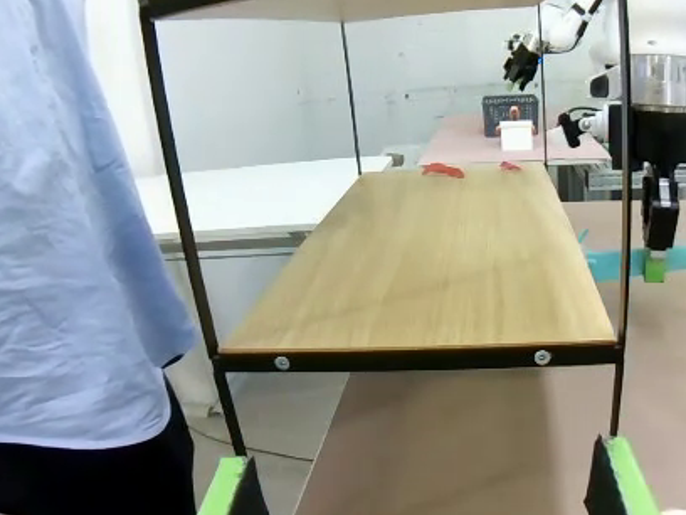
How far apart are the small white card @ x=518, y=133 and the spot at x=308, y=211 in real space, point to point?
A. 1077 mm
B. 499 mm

A

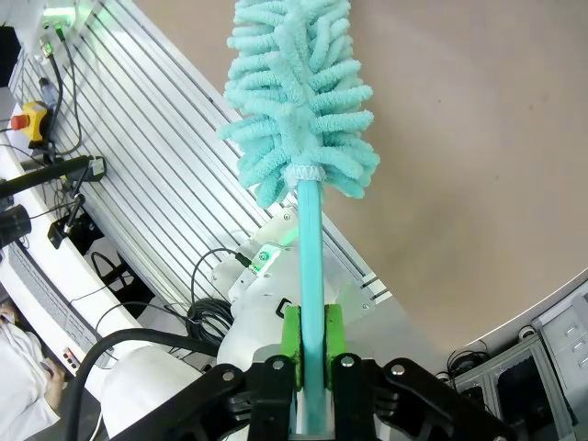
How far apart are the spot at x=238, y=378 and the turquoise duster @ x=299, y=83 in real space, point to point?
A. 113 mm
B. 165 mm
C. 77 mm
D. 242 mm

A

